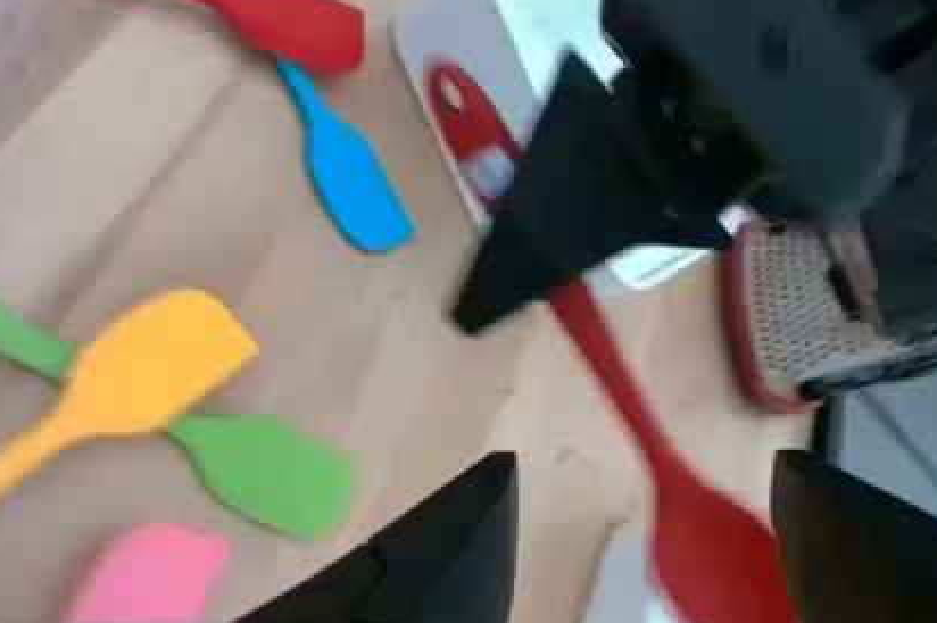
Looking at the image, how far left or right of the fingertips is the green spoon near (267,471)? Close to 13.5cm to the left.
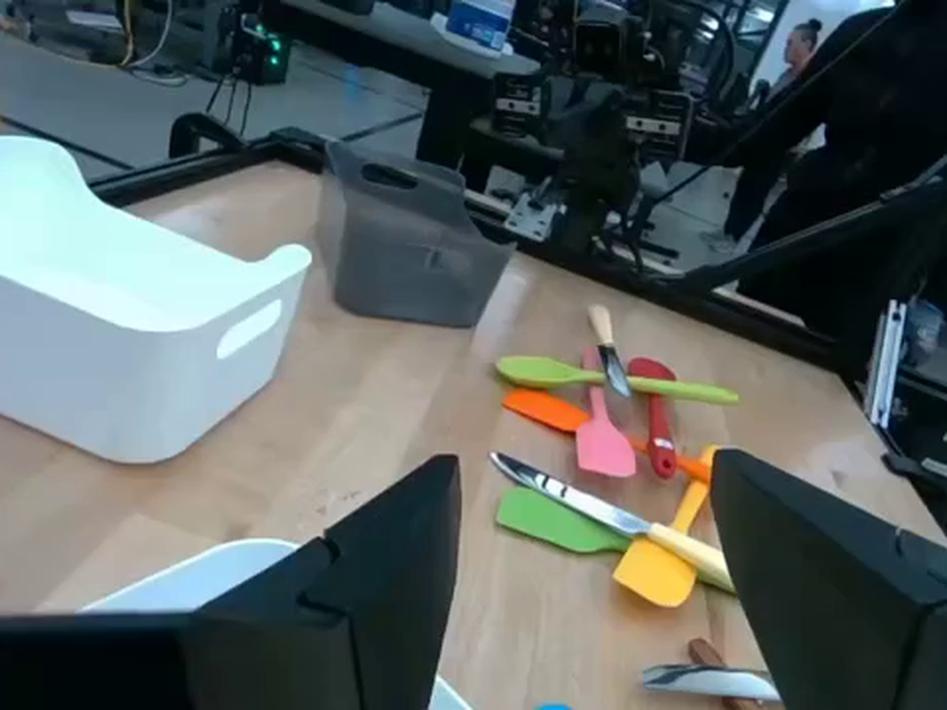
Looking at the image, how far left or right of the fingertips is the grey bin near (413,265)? Close to 9.2cm to the left.
